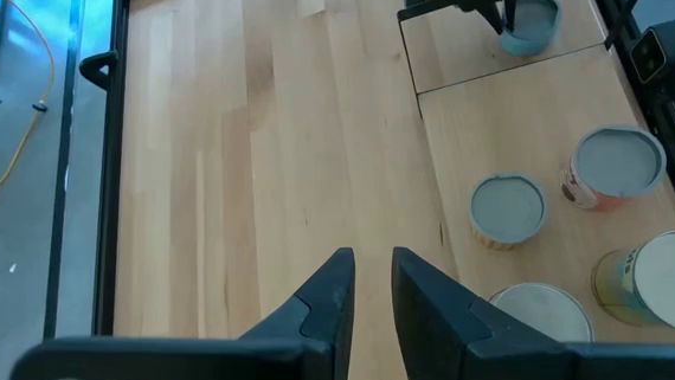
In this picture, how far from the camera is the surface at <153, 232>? 57.3cm.
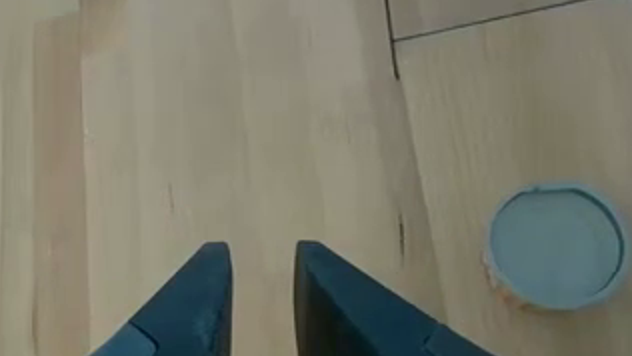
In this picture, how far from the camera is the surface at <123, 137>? 51.5cm.
